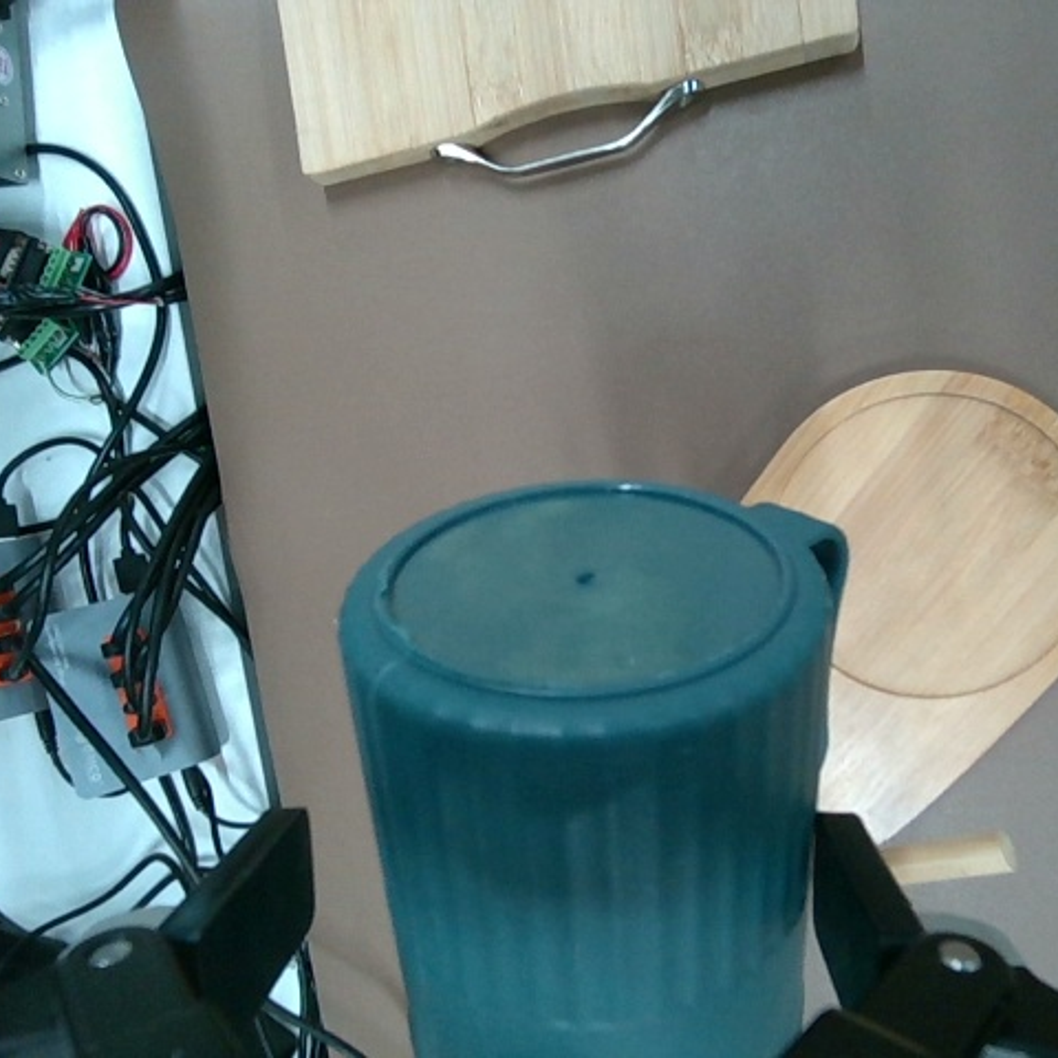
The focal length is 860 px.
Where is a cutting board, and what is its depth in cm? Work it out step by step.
Pixel: (968, 497)
Opposite edges: (778, 449), (1030, 702)
Size in the image = sqrt((1030 - 778)**2 + (702 - 449)**2) = 357 px
Actual size ~ 13.8 cm
Depth = focal length * actual size / size in the image = 860 * 13.8 / 357 = 33.2 cm
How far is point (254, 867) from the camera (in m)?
0.128
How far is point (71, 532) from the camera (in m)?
0.404
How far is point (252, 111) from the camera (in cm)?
39.7
